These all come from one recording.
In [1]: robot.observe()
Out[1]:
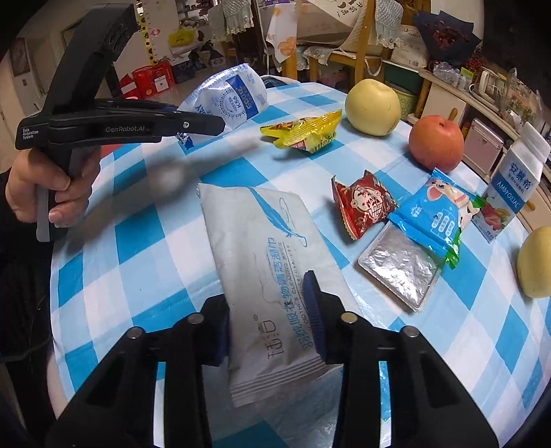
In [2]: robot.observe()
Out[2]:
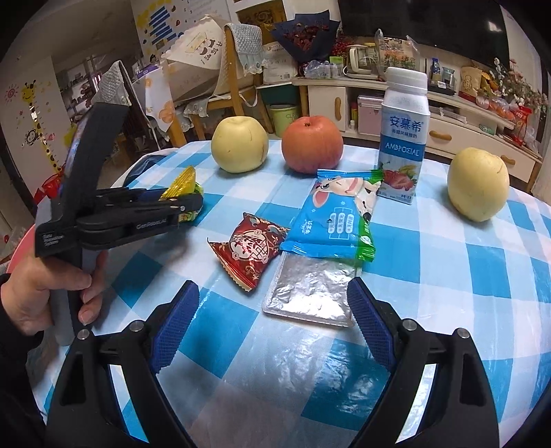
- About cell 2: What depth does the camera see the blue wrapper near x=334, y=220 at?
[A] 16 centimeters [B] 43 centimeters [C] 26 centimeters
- A
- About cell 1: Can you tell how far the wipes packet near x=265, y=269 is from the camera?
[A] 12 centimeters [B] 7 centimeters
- A
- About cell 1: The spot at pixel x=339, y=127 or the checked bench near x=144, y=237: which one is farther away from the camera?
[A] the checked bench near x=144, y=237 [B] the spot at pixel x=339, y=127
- B
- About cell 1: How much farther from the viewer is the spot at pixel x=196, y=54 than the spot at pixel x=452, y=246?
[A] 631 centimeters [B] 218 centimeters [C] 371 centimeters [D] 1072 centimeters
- B
